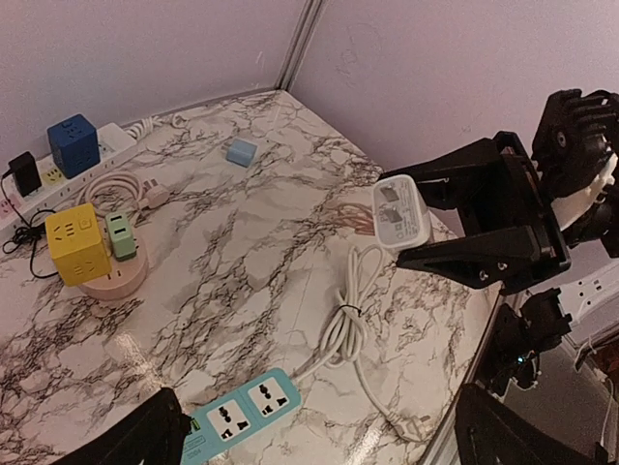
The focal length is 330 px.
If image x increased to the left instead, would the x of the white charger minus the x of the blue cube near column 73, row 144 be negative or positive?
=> negative
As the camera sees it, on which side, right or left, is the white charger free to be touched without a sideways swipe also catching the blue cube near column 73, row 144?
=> right
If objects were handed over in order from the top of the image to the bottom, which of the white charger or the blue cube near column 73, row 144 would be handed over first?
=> the blue cube
